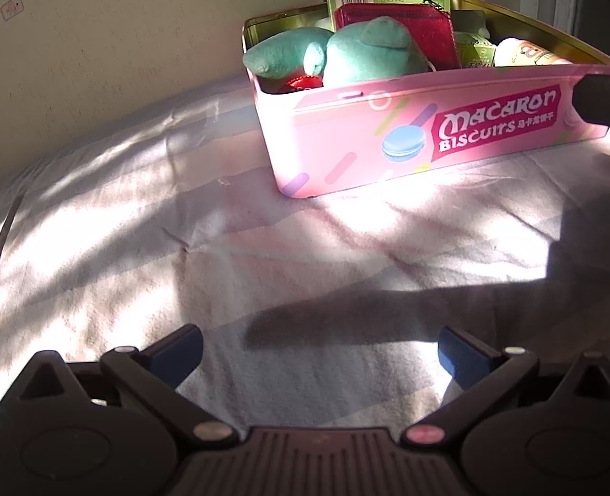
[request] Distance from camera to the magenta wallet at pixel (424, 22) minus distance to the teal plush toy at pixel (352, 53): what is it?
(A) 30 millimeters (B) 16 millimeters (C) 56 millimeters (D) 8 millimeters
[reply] (C)
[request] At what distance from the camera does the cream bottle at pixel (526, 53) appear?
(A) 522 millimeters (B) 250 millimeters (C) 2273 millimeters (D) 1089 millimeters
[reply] (B)
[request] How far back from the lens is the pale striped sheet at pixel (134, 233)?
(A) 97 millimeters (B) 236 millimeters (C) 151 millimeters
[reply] (B)
